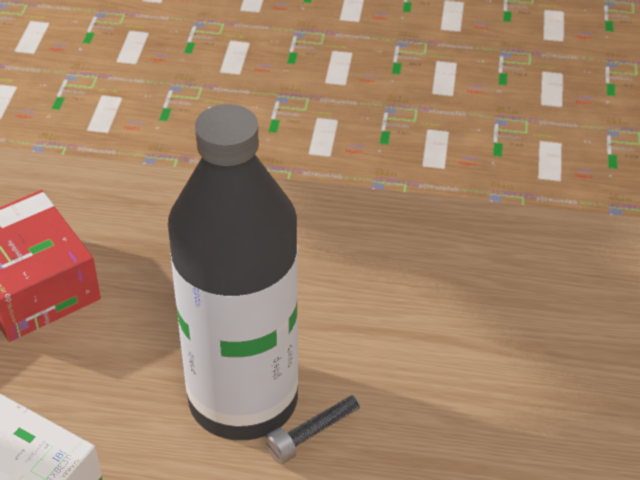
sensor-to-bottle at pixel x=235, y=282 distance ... 24.1 inches.
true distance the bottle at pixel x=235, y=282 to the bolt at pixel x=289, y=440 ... 4.9 inches.
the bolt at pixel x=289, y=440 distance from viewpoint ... 27.2 inches.
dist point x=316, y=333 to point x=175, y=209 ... 7.2 inches.
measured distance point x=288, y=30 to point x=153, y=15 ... 9.2 inches.
